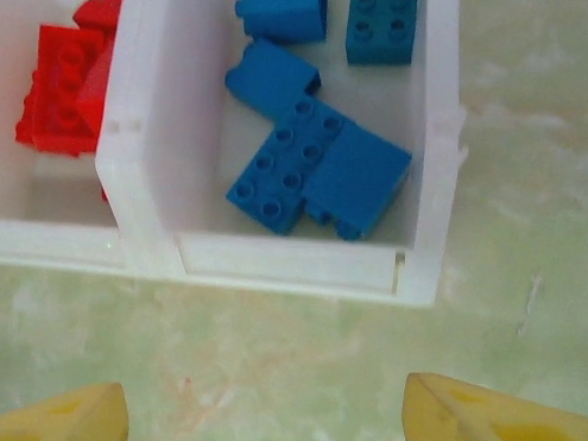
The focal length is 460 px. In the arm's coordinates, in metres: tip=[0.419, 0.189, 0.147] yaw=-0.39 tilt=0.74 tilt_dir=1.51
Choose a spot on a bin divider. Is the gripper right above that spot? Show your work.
Bin divider: at (138, 112)
Going straight down, the gripper lands at: (343, 364)
Gap right in the picture ≈ -0.063 m
Gap up in the picture ≈ 0.097 m
Picture right, in the arm's axes = (cos(yaw), sin(yaw)) = (cos(-0.39), sin(-0.39)) = (0.925, -0.380)
Picture up, in the arm's axes = (-sin(yaw), cos(yaw)) = (0.380, 0.925)
Move = gap right × picture right + gap up × picture up = -0.063 × (0.925, -0.380) + 0.097 × (0.380, 0.925) = (-0.021, 0.114) m
Goal = tip + move = (0.419, 0.189) + (-0.021, 0.114) = (0.398, 0.303) m
Length of the move = √((-0.021)² + 0.114²) = 0.116 m
Lined up (within 0.02 m)? 0.116 ≥ 0.02, so no
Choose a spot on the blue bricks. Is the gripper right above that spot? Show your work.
Blue bricks: at (317, 163)
Going straight down, the gripper lands at: (343, 364)
Gap right in the picture ≈ -0.003 m
Gap up in the picture ≈ 0.089 m
Picture right, in the arm's axes = (cos(yaw), sin(yaw)) = (cos(-0.39), sin(-0.39)) = (0.925, -0.380)
Picture up, in the arm's axes = (-sin(yaw), cos(yaw)) = (0.380, 0.925)
Move = gap right × picture right + gap up × picture up = -0.003 × (0.925, -0.380) + 0.089 × (0.380, 0.925) = (0.031, 0.083) m
Goal = tip + move = (0.419, 0.189) + (0.031, 0.083) = (0.450, 0.272) m
Length of the move = √(0.031² + 0.083²) = 0.089 m
Lined up (within 0.02 m)? 0.089 ≥ 0.02, so no
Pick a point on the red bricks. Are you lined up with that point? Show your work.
Red bricks: at (69, 87)
Going straight down, the gripper lands at: (343, 364)
Gap right in the picture ≈ -0.124 m
Gap up in the picture ≈ 0.139 m
Picture right, in the arm's axes = (cos(yaw), sin(yaw)) = (cos(-0.39), sin(-0.39)) = (0.925, -0.380)
Picture up, in the arm's axes = (-sin(yaw), cos(yaw)) = (0.380, 0.925)
Move = gap right × picture right + gap up × picture up = -0.124 × (0.925, -0.380) + 0.139 × (0.380, 0.925) = (-0.062, 0.176) m
Goal = tip + move = (0.419, 0.189) + (-0.062, 0.176) = (0.357, 0.365) m
Length of the move = √((-0.062)² + 0.176²) = 0.187 m
Lined up (within 0.02 m)? 0.187 ≥ 0.02, so no
